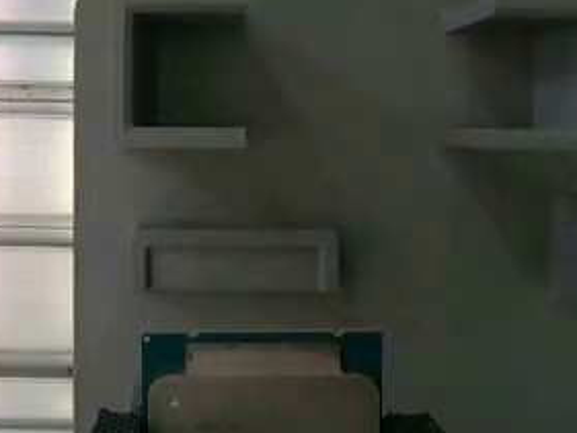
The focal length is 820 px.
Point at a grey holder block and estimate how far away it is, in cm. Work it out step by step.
Pixel: (177, 261)
Edge pixels: (134, 260), (337, 260)
Apparent size = 337 − 134 = 203 px
Real size ≈ 5.6 cm
Depth = focal length × real size / apparent size = 820 × 5.6 / 203 = 22.6 cm
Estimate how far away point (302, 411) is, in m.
0.14
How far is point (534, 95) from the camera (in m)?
0.24
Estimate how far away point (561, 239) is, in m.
0.24
